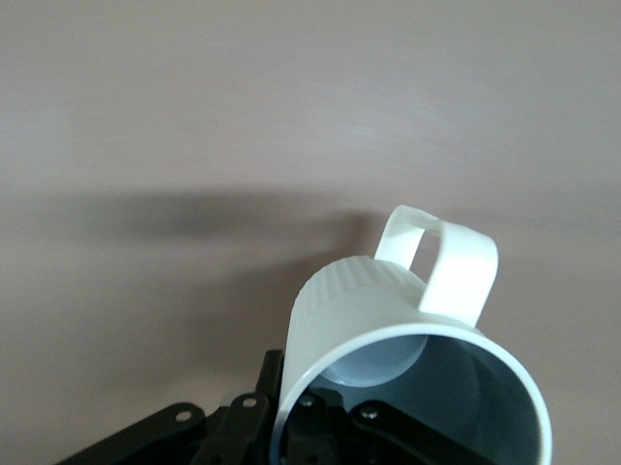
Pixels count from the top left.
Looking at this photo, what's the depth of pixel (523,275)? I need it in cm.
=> It's roughly 23.6 centimetres from the lens.
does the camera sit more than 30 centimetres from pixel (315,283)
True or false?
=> False
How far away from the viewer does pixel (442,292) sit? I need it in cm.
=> That's 11.3 centimetres.
